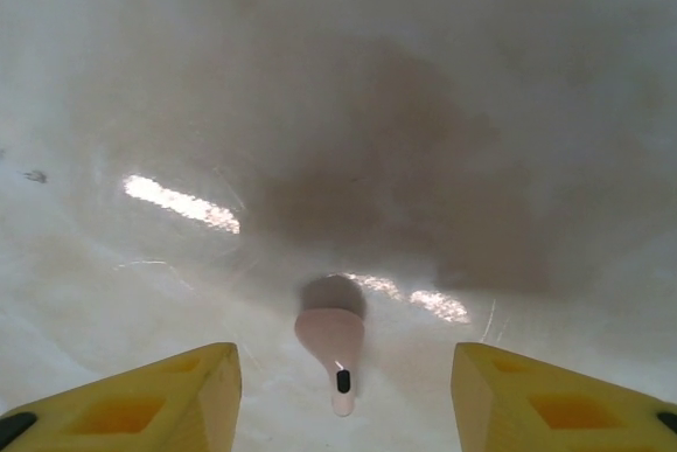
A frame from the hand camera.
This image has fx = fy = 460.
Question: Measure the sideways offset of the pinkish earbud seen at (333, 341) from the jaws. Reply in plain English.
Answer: That's 0.3 cm to the left.

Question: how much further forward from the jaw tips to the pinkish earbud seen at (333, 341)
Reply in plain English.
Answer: 1.3 cm forward.

